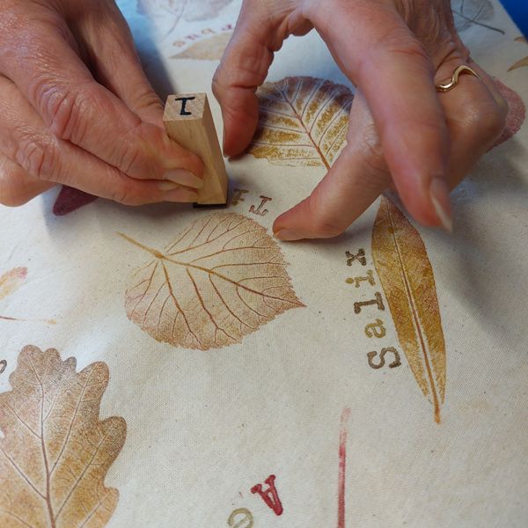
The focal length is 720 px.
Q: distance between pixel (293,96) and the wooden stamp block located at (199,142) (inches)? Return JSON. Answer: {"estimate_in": 3.0}
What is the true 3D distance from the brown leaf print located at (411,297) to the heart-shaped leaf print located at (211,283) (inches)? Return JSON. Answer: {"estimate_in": 3.0}
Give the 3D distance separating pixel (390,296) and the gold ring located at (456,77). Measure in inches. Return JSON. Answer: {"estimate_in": 3.4}
